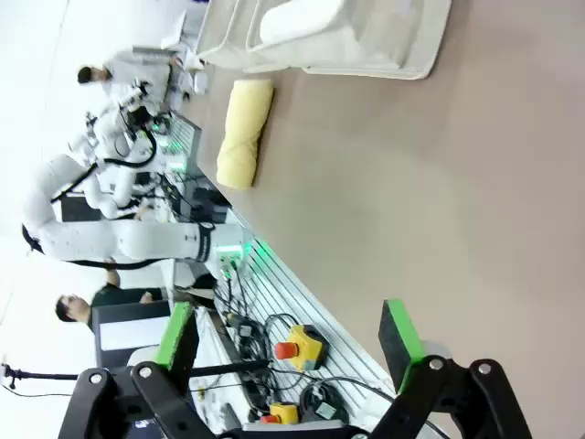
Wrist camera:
What's the camera depth reading for the yellow towel at pixel (250, 98), in inches? Answer in a sentence.
Answer:
The distance from the camera to the yellow towel at pixel (250, 98) comes out to 23.4 in.
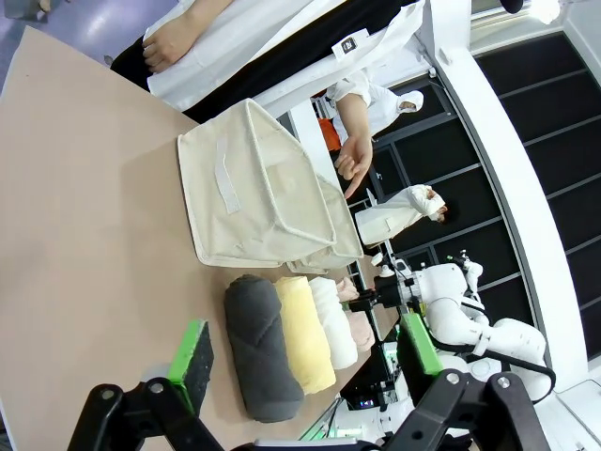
What's the camera depth reading for the yellow towel at pixel (307, 349), in inches? Answer in a sentence.
Answer:
The distance from the camera to the yellow towel at pixel (307, 349) comes out to 22.4 in.
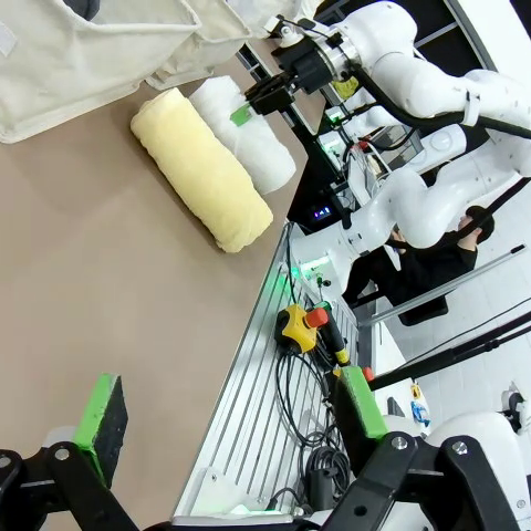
What's the camera depth reading for the yellow towel at pixel (201, 170), in inches? Answer in a sentence.
Answer:
The distance from the camera to the yellow towel at pixel (201, 170) comes out to 18.0 in.
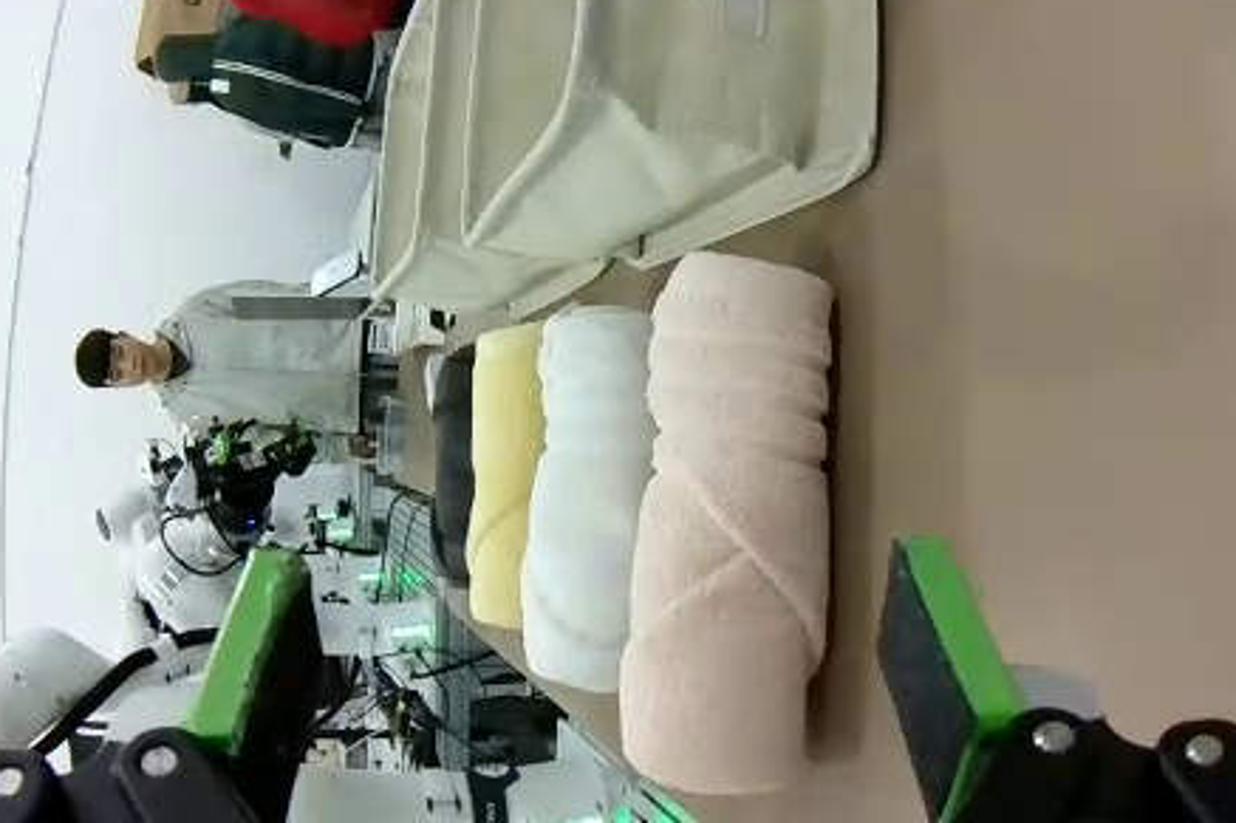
What's the camera depth reading for the pink towel at pixel (733, 541), in inches? Answer in a sentence.
Answer:
The distance from the camera to the pink towel at pixel (733, 541) comes out to 15.3 in.
